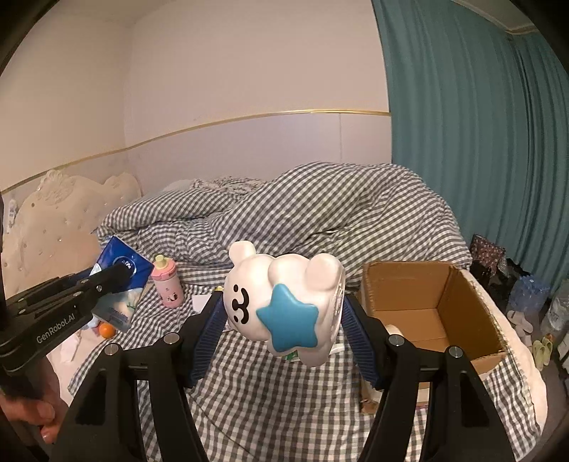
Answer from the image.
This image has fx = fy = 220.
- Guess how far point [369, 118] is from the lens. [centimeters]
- The depth is 113.6 centimeters.
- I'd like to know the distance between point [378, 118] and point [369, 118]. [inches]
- Close to 2.4 inches.
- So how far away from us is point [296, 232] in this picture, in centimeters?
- Around 57.2 centimeters.
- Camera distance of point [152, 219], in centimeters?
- Point [152, 219] sits about 65.6 centimeters away.
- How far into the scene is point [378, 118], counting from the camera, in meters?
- Somewhere near 1.123 meters.
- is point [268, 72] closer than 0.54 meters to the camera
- no
